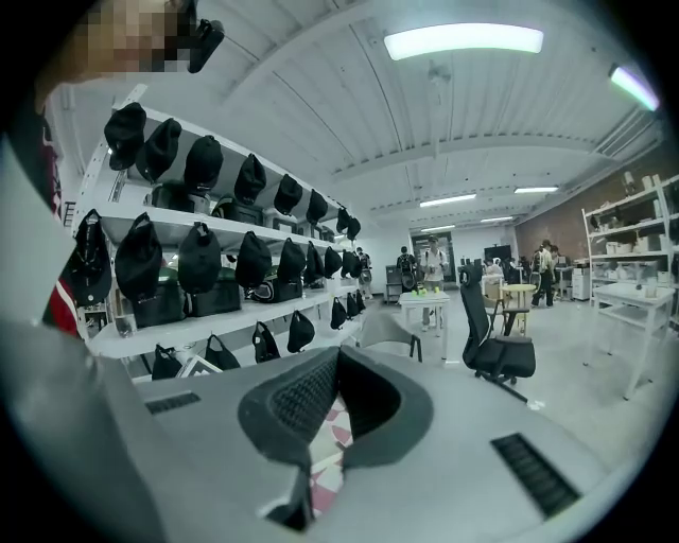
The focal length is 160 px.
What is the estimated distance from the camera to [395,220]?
442.0cm

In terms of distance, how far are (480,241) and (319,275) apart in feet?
16.65

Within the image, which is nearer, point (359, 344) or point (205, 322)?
point (205, 322)

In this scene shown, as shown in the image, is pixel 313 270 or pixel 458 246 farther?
pixel 458 246

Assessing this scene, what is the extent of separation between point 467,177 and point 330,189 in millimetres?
2820

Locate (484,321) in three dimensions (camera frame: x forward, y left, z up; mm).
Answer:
(1012, -1201, -432)

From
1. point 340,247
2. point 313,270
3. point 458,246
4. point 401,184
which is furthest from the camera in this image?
point 458,246

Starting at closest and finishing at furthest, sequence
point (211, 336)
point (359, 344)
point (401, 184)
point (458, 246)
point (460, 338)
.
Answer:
point (211, 336) < point (359, 344) < point (460, 338) < point (401, 184) < point (458, 246)

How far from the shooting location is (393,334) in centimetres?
131.7

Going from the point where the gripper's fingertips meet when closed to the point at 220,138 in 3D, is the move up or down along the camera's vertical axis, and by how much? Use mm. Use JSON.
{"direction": "up", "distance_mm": 647}

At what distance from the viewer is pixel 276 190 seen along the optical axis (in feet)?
3.42

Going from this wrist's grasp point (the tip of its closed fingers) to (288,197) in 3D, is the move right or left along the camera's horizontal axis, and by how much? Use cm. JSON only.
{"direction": "left", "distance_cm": 27.9}

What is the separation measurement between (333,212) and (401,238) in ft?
11.30

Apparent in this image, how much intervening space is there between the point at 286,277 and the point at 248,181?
510 millimetres

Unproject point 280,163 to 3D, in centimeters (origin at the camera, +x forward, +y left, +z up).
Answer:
(207.3, 86.5, 158.6)

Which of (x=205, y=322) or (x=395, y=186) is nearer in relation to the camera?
(x=205, y=322)

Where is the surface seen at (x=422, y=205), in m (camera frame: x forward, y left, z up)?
(2.978, -1.757, 1.338)

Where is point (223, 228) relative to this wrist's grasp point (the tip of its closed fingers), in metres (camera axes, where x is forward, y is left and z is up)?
(0.457, 0.464, 0.221)

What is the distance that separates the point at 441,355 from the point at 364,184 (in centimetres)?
314.8

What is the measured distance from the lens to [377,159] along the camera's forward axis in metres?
2.12

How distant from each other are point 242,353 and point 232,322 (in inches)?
24.71

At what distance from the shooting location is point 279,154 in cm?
185.9

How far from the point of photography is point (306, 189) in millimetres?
1104

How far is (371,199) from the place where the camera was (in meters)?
3.65

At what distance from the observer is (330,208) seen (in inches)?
59.02

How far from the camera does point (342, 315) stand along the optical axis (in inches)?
49.22

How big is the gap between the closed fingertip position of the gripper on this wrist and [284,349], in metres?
1.22
